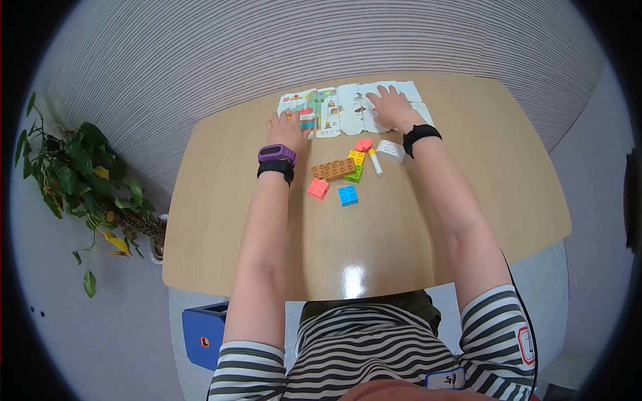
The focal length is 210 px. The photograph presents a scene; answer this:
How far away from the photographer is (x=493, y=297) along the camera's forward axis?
143mm

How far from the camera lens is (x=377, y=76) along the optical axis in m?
0.53

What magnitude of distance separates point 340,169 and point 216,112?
553mm

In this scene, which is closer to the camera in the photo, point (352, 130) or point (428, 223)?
point (428, 223)

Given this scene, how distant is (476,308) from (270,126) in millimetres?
469

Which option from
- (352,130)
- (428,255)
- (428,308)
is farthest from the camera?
(352,130)

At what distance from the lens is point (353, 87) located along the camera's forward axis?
522 millimetres

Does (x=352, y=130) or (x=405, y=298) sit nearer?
(x=405, y=298)

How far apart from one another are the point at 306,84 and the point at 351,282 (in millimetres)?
563

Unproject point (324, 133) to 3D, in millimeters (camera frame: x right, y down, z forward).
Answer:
(0, -164, 477)

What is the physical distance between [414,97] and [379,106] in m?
0.20

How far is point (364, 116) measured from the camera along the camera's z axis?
0.48 meters

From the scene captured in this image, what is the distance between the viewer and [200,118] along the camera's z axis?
638 millimetres

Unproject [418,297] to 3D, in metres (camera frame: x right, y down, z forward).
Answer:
(0.214, 0.217, 0.397)

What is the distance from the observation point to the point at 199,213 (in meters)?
0.47

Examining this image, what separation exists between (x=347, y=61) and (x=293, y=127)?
308 mm

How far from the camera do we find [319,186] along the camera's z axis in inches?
15.98

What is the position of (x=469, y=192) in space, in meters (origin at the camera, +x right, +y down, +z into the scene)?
(0.184, -0.012, 0.215)

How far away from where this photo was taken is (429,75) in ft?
1.62

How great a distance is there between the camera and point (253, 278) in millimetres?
227

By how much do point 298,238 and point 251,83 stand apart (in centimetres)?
50.4

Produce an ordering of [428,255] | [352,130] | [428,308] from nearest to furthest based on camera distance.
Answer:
1. [428,255]
2. [428,308]
3. [352,130]
